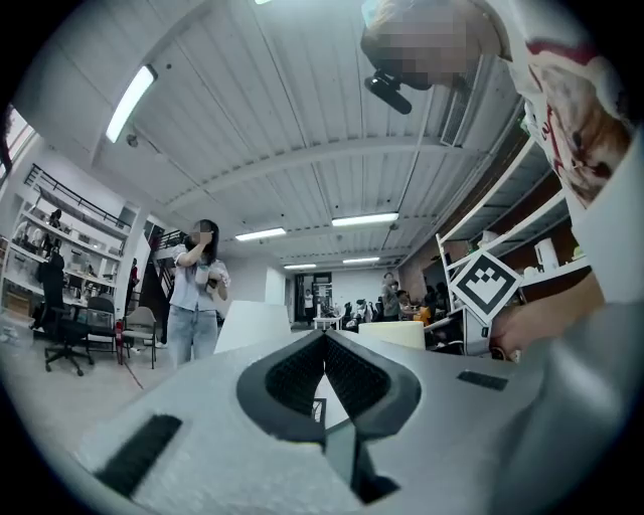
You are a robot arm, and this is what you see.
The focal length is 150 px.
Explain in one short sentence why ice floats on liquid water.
Ice floats because water expands as it freezes, making ice less dense than liquid water.
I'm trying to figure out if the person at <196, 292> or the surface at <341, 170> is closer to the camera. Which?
the person at <196, 292>
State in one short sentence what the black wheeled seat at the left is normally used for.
It is normally used for sitting at a desk and rolling around easily.
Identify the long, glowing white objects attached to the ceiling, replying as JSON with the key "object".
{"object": "ceiling lights"}
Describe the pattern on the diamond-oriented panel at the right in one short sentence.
It has a blocky black-and-white marker pattern with a white border.
